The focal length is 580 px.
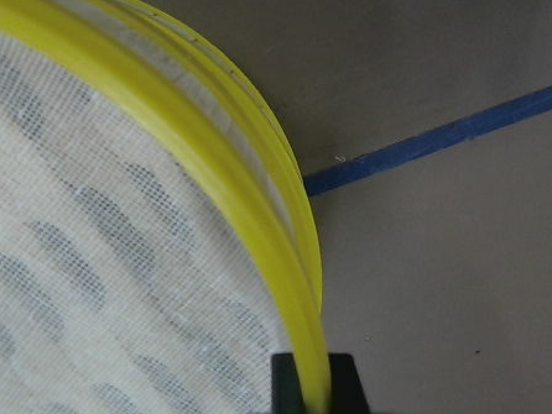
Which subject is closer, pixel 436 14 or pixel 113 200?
pixel 113 200

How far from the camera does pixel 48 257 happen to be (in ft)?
0.531

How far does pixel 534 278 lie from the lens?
0.902 ft

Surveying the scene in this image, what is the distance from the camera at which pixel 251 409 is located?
0.175 m

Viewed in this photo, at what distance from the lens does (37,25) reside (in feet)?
0.357

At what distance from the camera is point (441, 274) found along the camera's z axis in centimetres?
27.3

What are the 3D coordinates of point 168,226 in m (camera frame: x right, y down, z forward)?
(-0.029, 0.005, 0.158)

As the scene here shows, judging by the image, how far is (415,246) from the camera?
0.879 feet

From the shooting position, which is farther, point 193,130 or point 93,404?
point 93,404

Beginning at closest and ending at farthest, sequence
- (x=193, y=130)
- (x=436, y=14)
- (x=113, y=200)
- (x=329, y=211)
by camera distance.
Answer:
(x=193, y=130)
(x=113, y=200)
(x=436, y=14)
(x=329, y=211)

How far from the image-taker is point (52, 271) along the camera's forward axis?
0.535 feet

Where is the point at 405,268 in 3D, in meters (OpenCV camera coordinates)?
(0.060, 0.029, 0.271)

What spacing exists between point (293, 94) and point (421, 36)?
0.191 ft

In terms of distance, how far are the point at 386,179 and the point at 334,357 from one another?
12.1cm

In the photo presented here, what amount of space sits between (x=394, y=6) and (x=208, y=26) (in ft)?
0.252

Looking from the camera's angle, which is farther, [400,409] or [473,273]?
[400,409]

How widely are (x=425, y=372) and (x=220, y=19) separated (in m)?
0.194

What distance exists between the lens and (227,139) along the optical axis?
4.75 inches

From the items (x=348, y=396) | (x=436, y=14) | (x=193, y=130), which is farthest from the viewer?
(x=436, y=14)

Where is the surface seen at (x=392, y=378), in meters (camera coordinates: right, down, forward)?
(0.058, 0.085, 0.290)

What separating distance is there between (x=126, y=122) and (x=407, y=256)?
16.4 cm

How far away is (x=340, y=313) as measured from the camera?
278 mm

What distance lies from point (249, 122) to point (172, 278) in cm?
4.9
